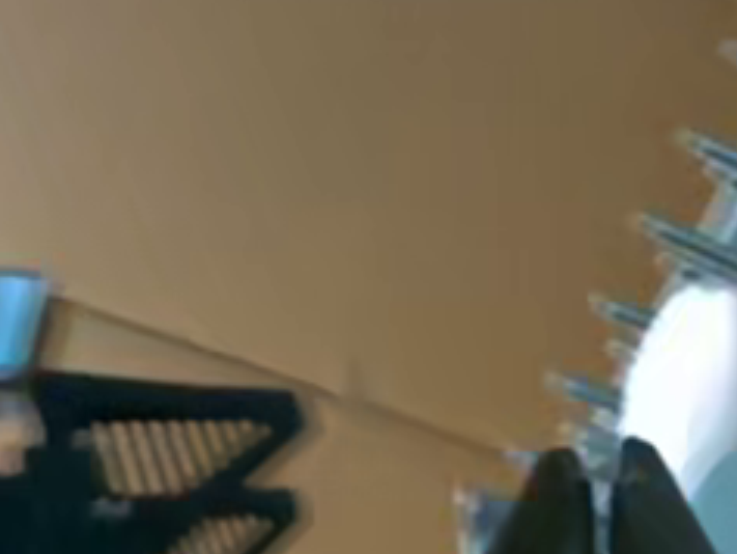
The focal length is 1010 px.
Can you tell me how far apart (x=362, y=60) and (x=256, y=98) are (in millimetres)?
75

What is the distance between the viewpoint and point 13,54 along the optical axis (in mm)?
700

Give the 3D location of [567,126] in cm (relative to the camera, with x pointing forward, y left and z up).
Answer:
(68.0, -13.7, 10.3)

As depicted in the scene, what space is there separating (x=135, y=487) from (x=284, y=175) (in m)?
0.412

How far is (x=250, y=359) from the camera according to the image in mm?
769

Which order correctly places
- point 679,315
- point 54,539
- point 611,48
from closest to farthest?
point 54,539 < point 679,315 < point 611,48

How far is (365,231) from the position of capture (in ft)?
2.374

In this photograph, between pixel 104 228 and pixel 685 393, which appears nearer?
pixel 685 393

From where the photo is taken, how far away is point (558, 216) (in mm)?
706

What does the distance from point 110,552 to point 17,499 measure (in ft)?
0.097

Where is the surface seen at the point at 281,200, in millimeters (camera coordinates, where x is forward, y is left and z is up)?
(721, 56, 54)

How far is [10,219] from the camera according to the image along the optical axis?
74.4cm

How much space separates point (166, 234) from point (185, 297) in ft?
0.155

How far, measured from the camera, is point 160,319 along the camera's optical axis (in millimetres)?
763

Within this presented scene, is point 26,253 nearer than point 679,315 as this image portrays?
No

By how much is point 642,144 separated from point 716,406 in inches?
12.85

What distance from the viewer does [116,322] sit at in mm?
766

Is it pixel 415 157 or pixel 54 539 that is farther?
pixel 415 157

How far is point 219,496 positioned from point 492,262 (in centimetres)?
42.5

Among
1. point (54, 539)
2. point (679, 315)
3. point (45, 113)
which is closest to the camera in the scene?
point (54, 539)

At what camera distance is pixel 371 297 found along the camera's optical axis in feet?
2.433

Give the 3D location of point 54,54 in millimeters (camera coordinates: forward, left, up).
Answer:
(698, 200, 147)

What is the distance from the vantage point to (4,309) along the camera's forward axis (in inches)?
14.57
